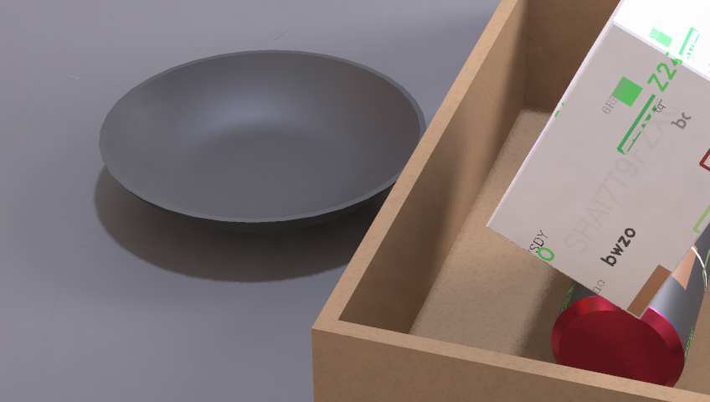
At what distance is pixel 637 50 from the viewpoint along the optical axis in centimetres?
57.2

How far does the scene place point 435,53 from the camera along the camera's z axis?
3.041 feet

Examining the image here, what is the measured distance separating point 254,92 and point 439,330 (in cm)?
20.3

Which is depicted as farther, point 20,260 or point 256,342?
point 20,260

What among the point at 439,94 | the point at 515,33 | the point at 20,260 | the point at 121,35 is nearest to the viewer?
the point at 20,260

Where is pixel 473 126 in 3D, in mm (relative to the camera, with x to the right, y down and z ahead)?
(54, -34, 770)

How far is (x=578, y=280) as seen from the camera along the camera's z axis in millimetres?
621

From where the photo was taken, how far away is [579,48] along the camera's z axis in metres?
0.84

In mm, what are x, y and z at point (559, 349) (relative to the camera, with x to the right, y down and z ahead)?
(81, 59, 670)

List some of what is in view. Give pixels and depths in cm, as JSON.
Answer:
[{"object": "bowl", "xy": [261, 139], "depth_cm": 84.8}]

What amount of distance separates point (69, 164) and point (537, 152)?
314 millimetres

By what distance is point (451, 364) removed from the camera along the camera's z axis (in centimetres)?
59.5

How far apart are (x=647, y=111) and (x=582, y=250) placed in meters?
0.06

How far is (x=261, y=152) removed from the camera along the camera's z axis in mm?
837

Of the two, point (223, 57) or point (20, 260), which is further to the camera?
point (223, 57)

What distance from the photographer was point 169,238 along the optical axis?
30.89 inches

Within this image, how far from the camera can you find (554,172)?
0.60 metres

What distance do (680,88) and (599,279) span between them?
8.3 centimetres
